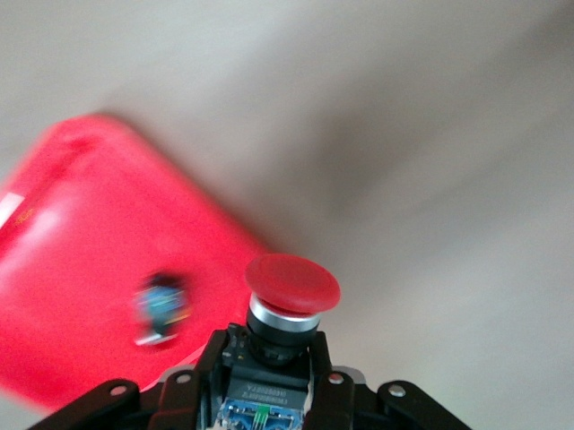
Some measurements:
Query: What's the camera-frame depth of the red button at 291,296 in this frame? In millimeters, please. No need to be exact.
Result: 124 mm from the camera.
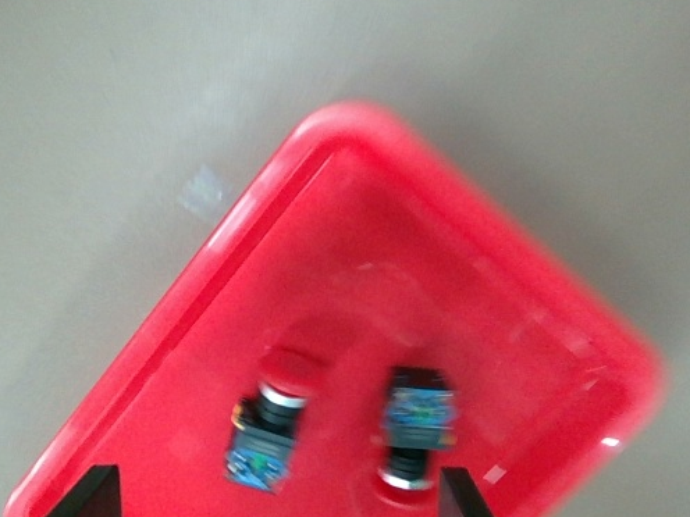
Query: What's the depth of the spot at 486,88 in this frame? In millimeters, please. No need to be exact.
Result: 286 mm from the camera.
